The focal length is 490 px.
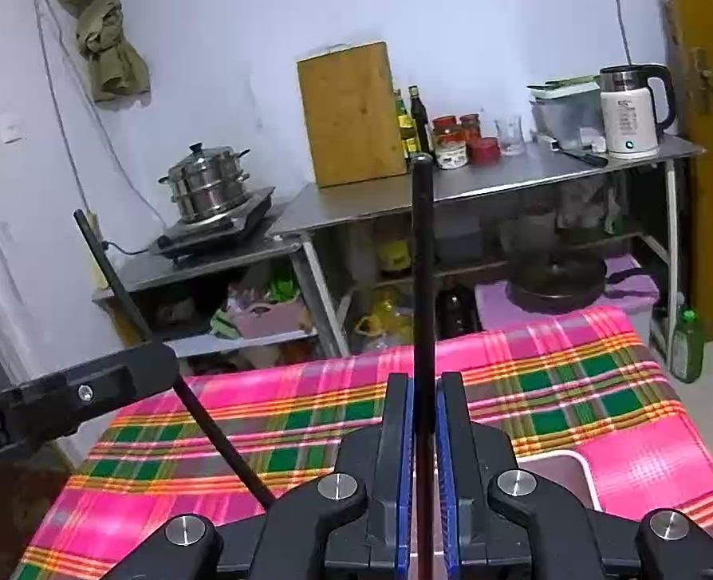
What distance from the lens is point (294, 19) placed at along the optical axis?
4.816 feet

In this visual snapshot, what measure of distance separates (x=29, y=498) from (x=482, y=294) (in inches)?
77.24

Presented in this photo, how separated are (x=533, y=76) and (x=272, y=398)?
52.79 inches

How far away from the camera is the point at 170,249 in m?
1.378

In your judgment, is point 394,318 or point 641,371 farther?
point 394,318

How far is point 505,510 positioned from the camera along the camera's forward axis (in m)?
0.075

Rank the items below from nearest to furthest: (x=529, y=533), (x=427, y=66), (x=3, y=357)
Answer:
(x=529, y=533)
(x=3, y=357)
(x=427, y=66)

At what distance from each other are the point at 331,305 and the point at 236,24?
102.3 centimetres

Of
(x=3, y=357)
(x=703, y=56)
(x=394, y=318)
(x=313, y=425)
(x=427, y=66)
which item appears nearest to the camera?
(x=313, y=425)

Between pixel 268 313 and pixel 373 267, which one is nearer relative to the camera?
pixel 268 313

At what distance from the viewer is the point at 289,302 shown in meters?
1.380

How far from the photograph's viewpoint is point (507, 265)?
1520 millimetres

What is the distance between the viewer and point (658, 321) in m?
1.324

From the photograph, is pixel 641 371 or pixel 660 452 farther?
pixel 641 371

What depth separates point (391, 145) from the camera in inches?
59.99

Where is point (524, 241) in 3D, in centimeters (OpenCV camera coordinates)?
(54.2, -15.7, 152.5)

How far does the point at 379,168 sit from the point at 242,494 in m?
1.253

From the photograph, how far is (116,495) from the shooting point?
52.7 centimetres

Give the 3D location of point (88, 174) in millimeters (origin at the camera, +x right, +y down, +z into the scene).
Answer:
(-912, -371, 1448)

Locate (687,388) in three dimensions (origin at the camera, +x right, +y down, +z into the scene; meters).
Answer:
(1.002, 0.318, 1.242)

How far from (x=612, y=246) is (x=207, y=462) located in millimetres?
1393

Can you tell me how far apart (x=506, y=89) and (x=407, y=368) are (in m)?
1.206

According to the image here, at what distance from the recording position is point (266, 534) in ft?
0.227
